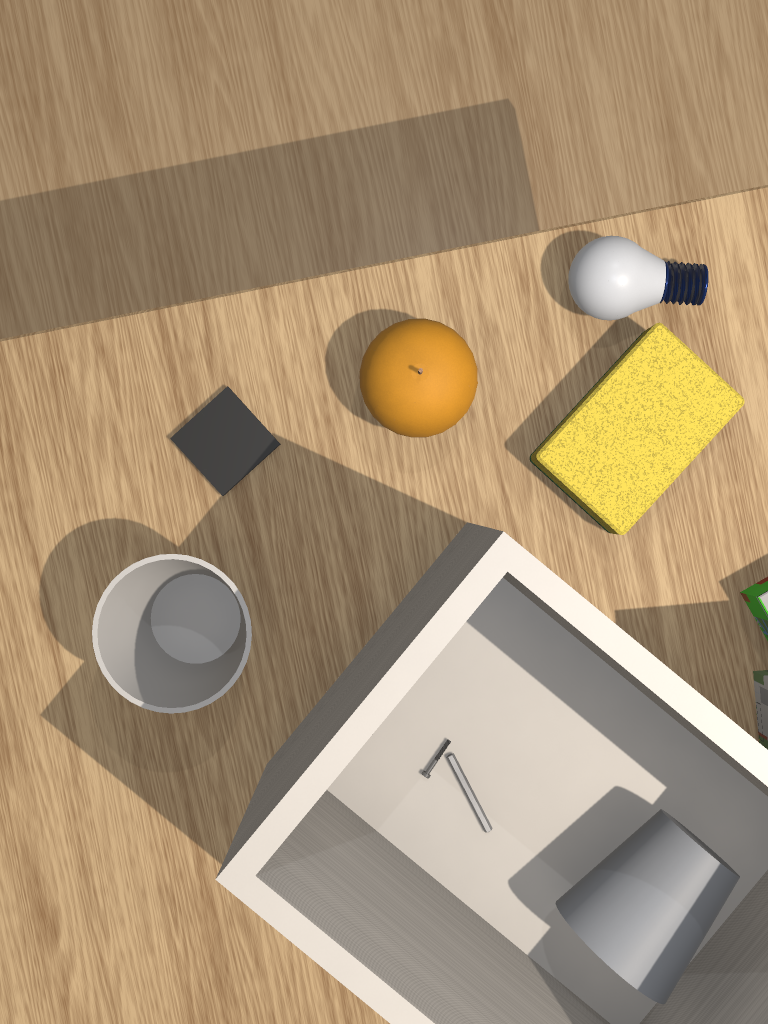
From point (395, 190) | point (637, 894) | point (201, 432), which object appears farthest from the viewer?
point (395, 190)

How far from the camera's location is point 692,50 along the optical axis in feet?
5.278

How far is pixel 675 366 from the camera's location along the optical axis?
0.683m

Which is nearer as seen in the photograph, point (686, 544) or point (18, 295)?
point (686, 544)

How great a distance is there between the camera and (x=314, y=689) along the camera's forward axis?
72.1 cm

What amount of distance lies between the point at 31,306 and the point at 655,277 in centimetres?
115.6

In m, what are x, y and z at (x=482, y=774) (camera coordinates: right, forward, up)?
(0.062, 0.719, -0.166)

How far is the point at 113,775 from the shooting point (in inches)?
28.41

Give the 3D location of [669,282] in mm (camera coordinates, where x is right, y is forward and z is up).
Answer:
(172, 684, 138)

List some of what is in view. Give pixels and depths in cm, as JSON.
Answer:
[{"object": "cup", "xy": [171, 633], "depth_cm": 71.7}, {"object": "tile", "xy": [225, 441], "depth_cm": 71.3}]

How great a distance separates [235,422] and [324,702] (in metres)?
0.183

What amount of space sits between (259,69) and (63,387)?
3.430 ft

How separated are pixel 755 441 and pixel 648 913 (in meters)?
0.296

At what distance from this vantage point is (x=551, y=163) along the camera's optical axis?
1.610 metres

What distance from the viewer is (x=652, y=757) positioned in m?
0.719

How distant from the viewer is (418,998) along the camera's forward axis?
51.5 cm

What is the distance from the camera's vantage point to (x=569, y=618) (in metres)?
0.501

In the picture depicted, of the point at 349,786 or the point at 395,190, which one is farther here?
the point at 395,190
